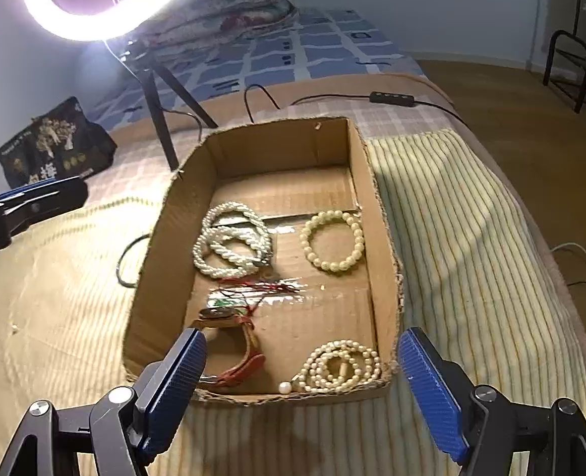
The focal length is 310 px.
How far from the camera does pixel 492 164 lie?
1.103 ft

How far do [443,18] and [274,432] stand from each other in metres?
1.871

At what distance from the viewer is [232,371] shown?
7.52 inches

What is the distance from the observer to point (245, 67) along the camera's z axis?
0.723 meters

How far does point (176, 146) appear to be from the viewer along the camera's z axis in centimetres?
45.9

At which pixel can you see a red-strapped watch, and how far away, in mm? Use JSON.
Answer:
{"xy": [234, 343], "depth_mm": 224}

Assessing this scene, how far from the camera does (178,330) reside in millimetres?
235

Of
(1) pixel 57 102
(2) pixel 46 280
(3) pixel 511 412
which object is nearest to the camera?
(3) pixel 511 412

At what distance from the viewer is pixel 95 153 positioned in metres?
0.443

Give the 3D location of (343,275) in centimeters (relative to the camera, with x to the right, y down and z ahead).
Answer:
(4.1, 3.0, 24.9)

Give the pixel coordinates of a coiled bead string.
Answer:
(342,365)

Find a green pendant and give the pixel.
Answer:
[223,304]

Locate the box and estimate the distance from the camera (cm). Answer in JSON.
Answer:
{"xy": [380, 217], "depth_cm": 20.9}

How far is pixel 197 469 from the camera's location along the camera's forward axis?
16.9 cm

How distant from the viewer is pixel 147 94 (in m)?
0.372

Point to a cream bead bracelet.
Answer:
(332, 242)

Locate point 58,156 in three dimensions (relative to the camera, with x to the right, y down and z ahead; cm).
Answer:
(-41.9, -15.0, 42.4)

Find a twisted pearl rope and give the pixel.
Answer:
(231, 242)

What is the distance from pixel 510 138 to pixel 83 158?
124.6 cm

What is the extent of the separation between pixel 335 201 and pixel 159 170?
27.4 centimetres

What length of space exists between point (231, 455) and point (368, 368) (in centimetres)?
11.5

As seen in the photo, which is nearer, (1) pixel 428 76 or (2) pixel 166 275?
(2) pixel 166 275
